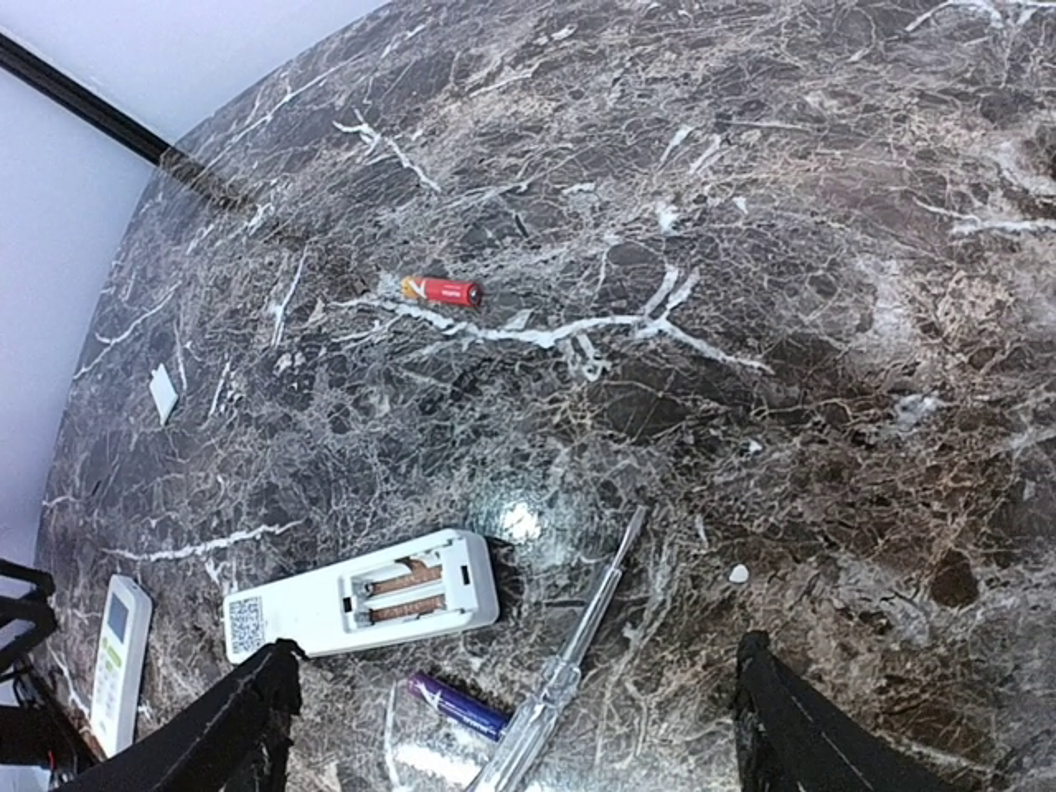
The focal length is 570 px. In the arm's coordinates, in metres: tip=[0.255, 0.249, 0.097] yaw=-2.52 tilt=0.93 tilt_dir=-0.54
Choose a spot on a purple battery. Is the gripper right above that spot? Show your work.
Purple battery: pixel (446, 700)
Going straight down, the gripper lands at: (647, 648)
Gap right in the image: about -0.072 m
Gap up in the image: about -0.020 m
Image right, in the arm's axes = (cos(yaw), sin(yaw)) = (cos(-2.52), sin(-2.52)) = (-0.813, -0.582)
Image up, in the arm's axes = (-sin(yaw), cos(yaw)) = (0.582, -0.813)
Move = gap right * image right + gap up * image up = -0.072 * (-0.813, -0.582) + (-0.020) * (0.582, -0.813) = (0.047, 0.058) m
Target = tip + move = (0.255, 0.249) + (0.047, 0.058) = (0.302, 0.307) m
Length of the move = sqrt(0.047^2 + 0.058^2) = 0.075 m
Lined up (within 0.02 m)? 0.075 >= 0.02, so no
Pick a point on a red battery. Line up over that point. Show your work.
Red battery: pixel (456, 292)
Going straight down, the gripper lands at: (647, 648)
Gap right in the image: about -0.072 m
Gap up in the image: about 0.147 m
Image right, in the arm's axes = (cos(yaw), sin(yaw)) = (cos(-2.52), sin(-2.52)) = (-0.813, -0.582)
Image up, in the arm's axes = (-sin(yaw), cos(yaw)) = (0.582, -0.813)
Move = gap right * image right + gap up * image up = -0.072 * (-0.813, -0.582) + 0.147 * (0.582, -0.813) = (0.144, -0.078) m
Target = tip + move = (0.255, 0.249) + (0.144, -0.078) = (0.399, 0.171) m
Length of the move = sqrt(0.144^2 + (-0.078)^2) = 0.164 m
Lined up already (within 0.02 m)? 0.164 >= 0.02, so no
